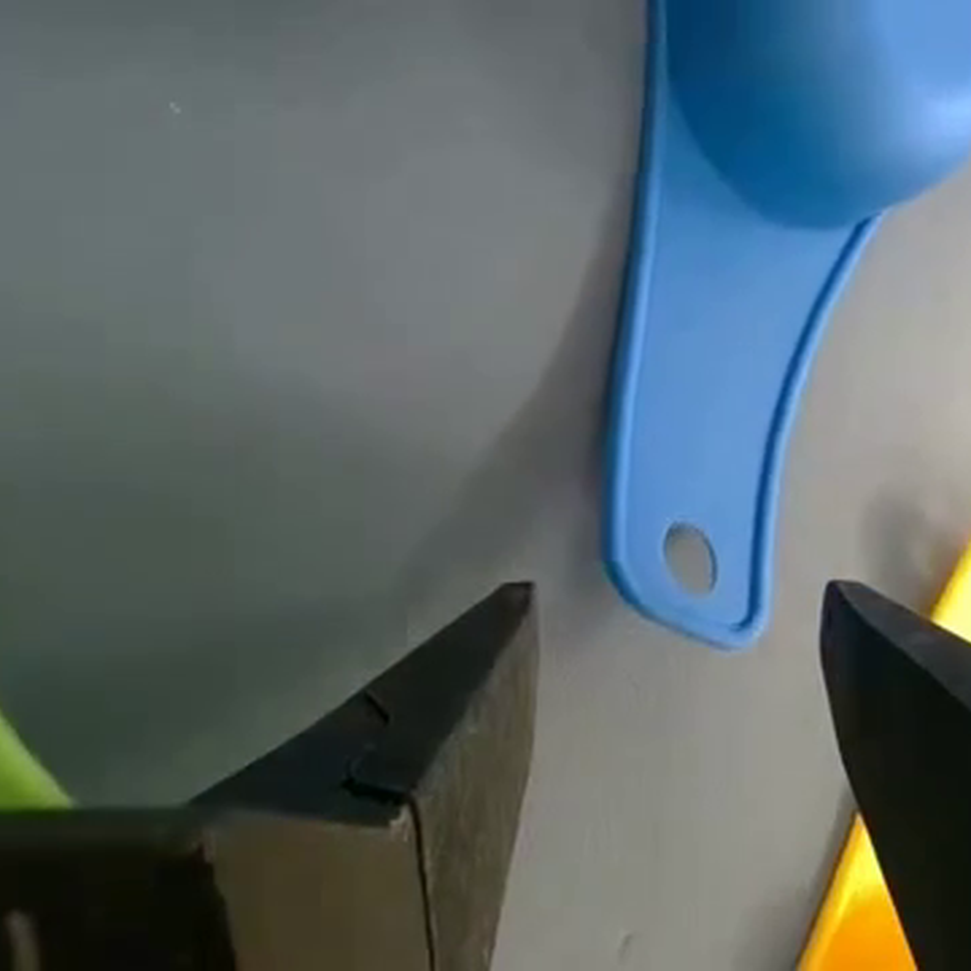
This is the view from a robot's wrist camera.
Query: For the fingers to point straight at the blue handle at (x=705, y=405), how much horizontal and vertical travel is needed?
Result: right by 3 mm / up by 18 mm
